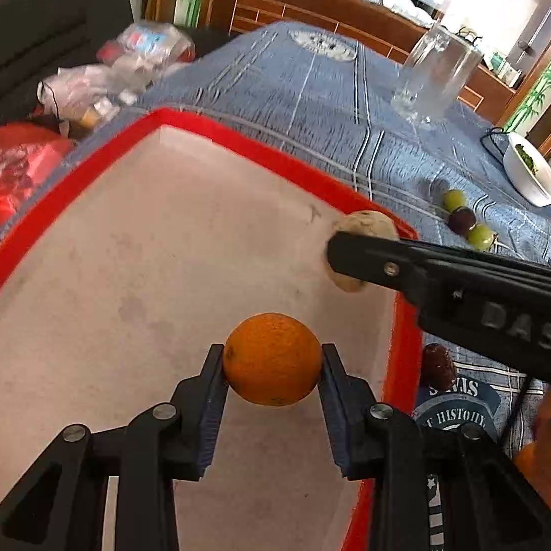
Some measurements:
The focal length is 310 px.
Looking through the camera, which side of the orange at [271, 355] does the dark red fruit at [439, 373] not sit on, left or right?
left
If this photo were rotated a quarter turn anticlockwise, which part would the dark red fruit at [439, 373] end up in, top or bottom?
top
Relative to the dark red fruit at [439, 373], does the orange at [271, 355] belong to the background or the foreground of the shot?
the foreground
